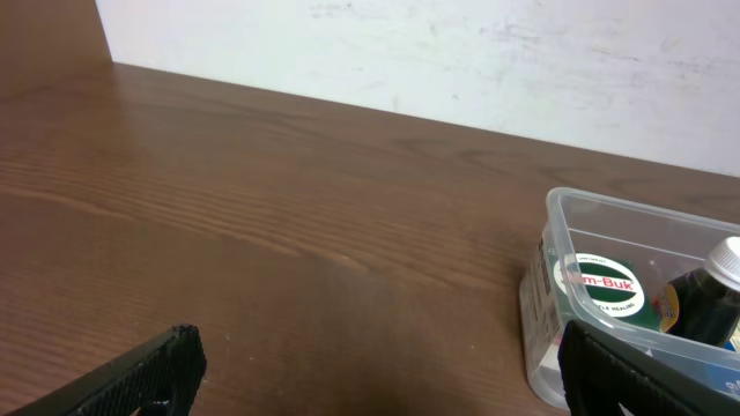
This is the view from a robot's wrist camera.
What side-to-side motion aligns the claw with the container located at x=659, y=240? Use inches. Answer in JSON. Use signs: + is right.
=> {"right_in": 8.9}
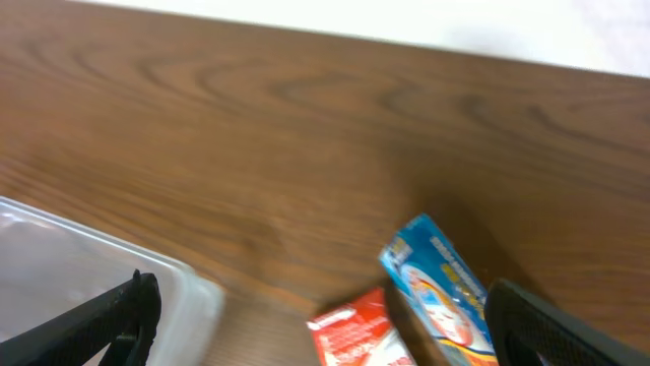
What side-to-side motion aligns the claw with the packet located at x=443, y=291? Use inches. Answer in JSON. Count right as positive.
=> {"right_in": 3.2}
